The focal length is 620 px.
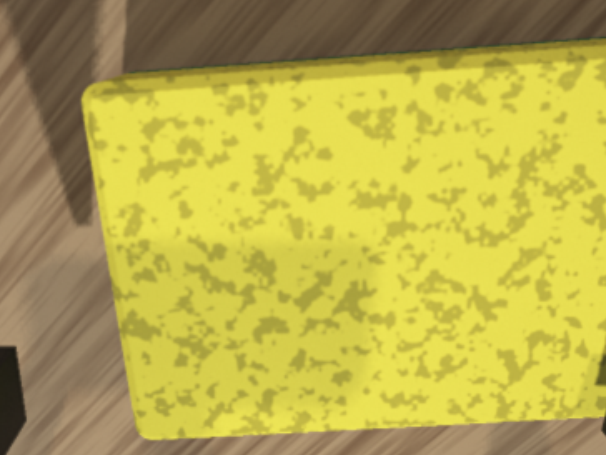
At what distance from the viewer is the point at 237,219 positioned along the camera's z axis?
110mm

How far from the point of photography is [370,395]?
12.2cm

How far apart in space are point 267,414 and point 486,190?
60 millimetres

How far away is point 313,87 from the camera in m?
0.104

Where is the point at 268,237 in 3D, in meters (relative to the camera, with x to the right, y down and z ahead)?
(-0.006, 0.002, 0.111)

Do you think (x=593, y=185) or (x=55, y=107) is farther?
(x=55, y=107)

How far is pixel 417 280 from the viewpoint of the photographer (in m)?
0.115

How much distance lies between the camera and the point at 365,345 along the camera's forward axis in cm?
11.9

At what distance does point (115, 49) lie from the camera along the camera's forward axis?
13.0 cm

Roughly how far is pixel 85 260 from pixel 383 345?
7.3 cm

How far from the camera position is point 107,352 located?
0.498 ft

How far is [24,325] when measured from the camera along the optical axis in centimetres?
14.8

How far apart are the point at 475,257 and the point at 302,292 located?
0.105 feet

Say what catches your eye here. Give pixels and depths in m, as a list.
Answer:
- sponge (410, 230): 0.112 m

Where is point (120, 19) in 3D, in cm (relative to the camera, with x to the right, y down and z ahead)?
(-3.8, -4.3, 12.8)

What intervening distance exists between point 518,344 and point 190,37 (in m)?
0.091
